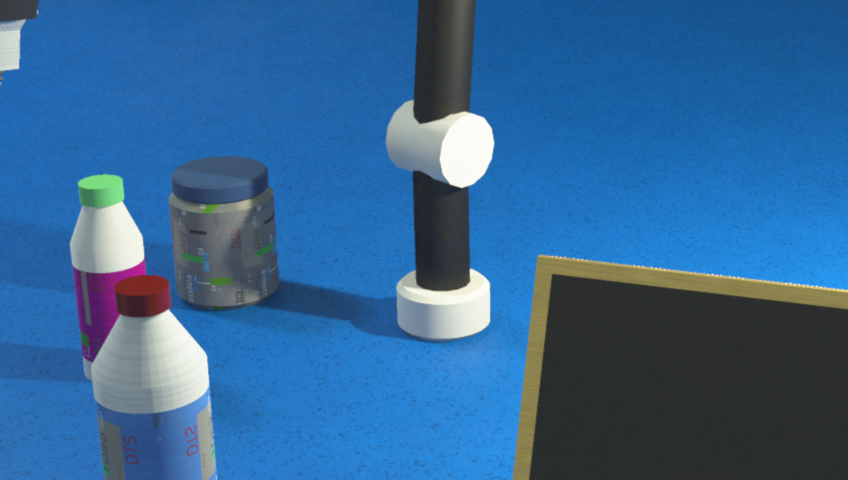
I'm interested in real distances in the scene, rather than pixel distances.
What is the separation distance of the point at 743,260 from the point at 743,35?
0.739 m

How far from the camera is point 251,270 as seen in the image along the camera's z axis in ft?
4.098

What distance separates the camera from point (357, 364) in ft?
3.815

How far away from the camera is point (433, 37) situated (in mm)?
1132

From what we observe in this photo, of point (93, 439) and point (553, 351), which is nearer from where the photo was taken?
point (553, 351)

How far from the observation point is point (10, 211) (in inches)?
58.31

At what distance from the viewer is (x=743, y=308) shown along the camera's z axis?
0.816m

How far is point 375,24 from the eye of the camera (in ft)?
6.905

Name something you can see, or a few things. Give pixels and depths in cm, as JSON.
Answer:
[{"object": "jar", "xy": [223, 232], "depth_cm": 123.0}]

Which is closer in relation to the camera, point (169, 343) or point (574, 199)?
point (169, 343)

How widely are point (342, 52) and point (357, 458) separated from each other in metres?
1.012

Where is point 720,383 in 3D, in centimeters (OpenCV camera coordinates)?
(14.8, 7.2, 81.9)

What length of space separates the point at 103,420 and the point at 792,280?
602mm

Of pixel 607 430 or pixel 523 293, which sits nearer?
pixel 607 430

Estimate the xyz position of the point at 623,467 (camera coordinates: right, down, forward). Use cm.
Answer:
(10.2, 11.6, 83.5)

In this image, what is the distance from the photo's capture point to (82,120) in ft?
5.712

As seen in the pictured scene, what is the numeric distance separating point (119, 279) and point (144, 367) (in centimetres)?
23.5

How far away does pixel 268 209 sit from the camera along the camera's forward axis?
4.100 ft
